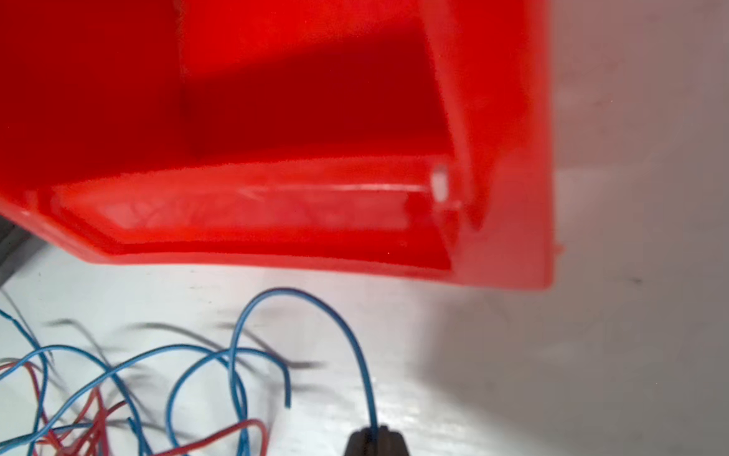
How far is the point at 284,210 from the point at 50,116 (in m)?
0.068

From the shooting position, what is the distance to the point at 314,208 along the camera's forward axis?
7.4 centimetres

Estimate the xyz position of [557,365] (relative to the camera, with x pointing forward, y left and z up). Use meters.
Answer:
(0.098, -0.045, -0.030)

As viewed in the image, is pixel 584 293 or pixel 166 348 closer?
pixel 584 293

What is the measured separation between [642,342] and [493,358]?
0.105 ft

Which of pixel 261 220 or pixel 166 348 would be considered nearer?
pixel 261 220

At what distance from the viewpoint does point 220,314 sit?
14.3 centimetres

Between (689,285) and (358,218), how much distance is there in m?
0.070

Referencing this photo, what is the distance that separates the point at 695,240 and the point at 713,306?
13 millimetres

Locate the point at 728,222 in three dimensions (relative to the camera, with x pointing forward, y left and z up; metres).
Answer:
(0.081, -0.071, 0.001)

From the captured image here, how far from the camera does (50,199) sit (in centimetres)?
9.7

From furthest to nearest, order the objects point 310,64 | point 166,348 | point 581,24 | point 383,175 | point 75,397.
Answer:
point 75,397
point 166,348
point 310,64
point 581,24
point 383,175

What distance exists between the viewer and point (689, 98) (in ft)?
0.266

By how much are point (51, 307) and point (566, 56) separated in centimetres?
21.6

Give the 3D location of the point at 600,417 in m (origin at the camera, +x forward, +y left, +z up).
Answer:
(0.096, -0.054, -0.040)

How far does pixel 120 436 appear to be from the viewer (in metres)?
0.175

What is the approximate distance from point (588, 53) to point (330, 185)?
0.207 feet

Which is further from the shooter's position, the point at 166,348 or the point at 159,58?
the point at 166,348

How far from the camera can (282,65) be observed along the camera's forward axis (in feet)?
0.372

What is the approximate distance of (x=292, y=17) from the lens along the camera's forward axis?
11.0 cm

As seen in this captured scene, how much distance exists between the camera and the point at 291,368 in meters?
0.132

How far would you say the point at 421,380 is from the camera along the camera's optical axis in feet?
0.372

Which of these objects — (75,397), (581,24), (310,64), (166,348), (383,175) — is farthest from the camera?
(75,397)
